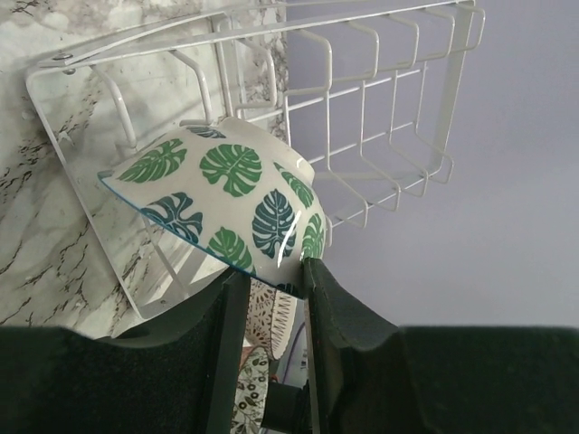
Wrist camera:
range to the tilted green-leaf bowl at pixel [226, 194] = 0.131 metres
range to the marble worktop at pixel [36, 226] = 0.162 metres
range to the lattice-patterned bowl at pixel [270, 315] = 0.349 metres
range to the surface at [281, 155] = 0.156 metres
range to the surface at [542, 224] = 0.565 metres
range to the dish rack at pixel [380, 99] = 0.548 metres
